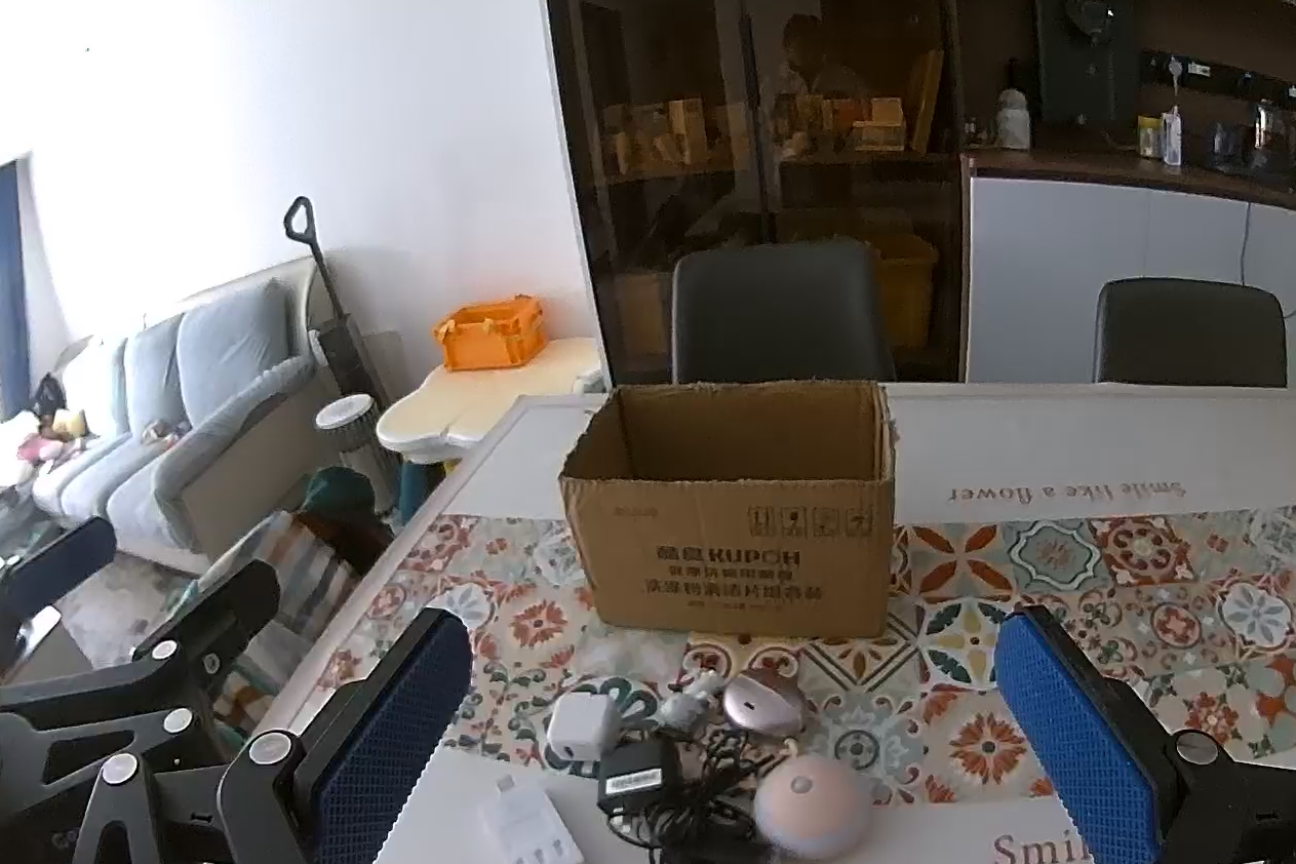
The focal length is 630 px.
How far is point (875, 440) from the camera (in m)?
0.52
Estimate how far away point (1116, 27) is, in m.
1.10
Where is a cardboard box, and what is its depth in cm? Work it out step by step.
Pixel: (714, 506)
Edge pixels: (565, 509), (892, 509)
Size in pixels = 892 - 565 = 327 px
Actual size ≈ 22.8 cm
Distance from the camera = focal length * actual size / size in pixels = 630 * 22.8 / 327 = 43.9 cm
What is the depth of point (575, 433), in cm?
82.1
